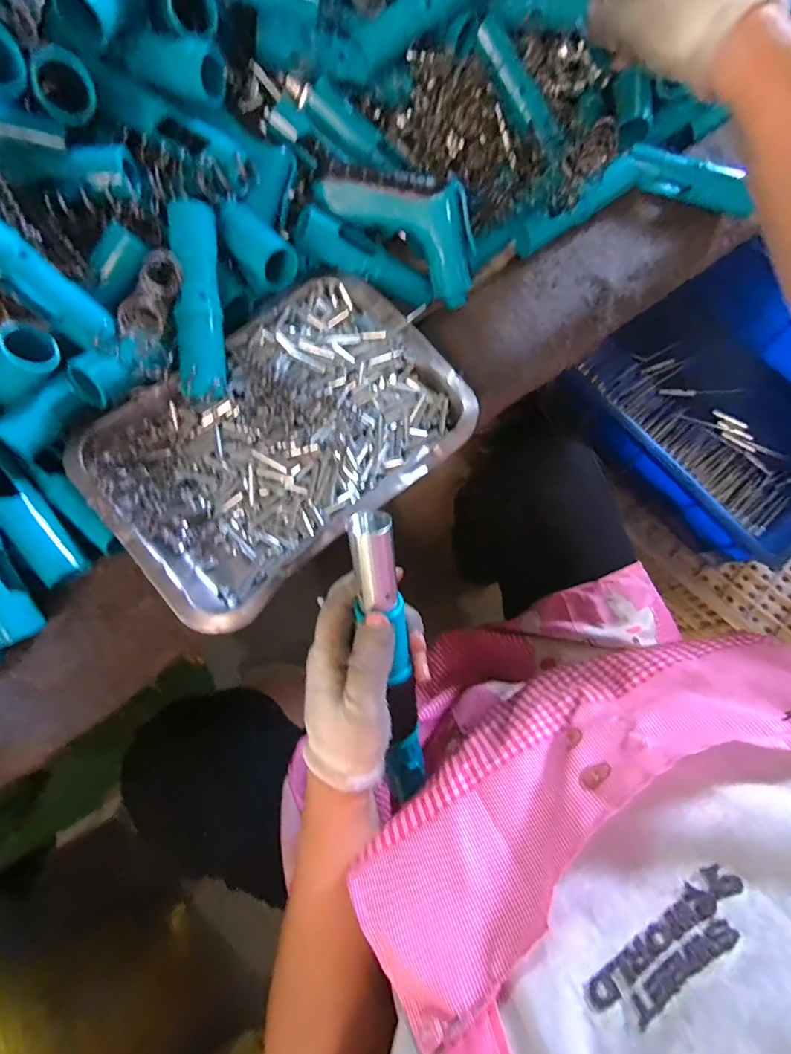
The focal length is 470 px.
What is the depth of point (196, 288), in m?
0.30
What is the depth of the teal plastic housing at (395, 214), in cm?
35.7
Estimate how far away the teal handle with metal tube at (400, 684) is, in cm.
29.9
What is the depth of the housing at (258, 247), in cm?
33.0
